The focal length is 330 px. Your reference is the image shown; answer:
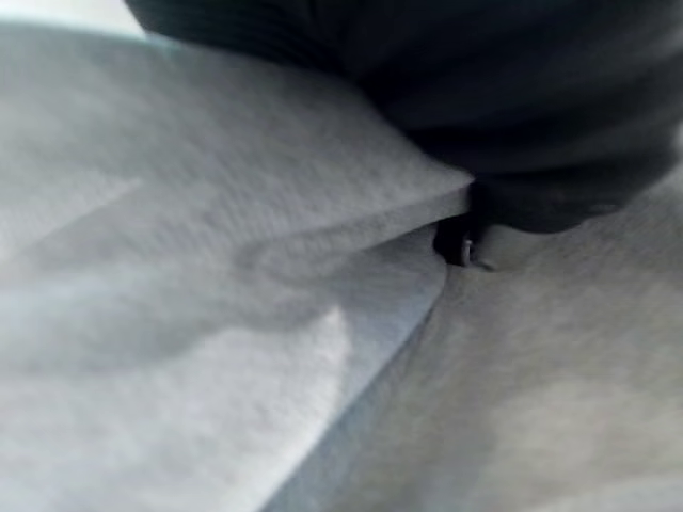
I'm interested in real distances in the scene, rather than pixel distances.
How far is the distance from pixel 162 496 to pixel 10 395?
0.041m

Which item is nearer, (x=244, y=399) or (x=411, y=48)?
(x=411, y=48)

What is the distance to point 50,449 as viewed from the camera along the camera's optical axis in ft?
0.241

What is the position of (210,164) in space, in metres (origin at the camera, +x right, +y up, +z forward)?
(-0.039, 0.031, 0.095)

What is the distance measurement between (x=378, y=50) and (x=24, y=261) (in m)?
0.097

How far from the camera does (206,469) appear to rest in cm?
8.7

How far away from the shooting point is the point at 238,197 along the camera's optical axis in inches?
3.87

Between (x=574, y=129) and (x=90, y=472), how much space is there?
0.119 meters

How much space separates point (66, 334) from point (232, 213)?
0.051 meters

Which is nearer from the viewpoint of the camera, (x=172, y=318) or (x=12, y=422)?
(x=12, y=422)

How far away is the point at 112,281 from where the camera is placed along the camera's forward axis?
0.091 metres

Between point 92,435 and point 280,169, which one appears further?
point 280,169

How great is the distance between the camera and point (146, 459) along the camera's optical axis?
3.22 inches

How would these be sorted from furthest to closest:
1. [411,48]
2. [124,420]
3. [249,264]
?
[249,264] → [124,420] → [411,48]

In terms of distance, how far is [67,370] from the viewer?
8.1 centimetres

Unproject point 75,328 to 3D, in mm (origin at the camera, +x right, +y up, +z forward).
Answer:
(-70, -13, 85)

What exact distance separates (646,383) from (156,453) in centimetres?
12.3

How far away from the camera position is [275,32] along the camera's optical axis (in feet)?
0.207

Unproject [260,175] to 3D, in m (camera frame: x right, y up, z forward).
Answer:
(-0.026, 0.029, 0.098)

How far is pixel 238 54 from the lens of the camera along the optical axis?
6.6 cm

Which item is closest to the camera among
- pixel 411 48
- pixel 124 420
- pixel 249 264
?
pixel 411 48

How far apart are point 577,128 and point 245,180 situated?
3.14 inches

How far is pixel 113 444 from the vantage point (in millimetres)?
80
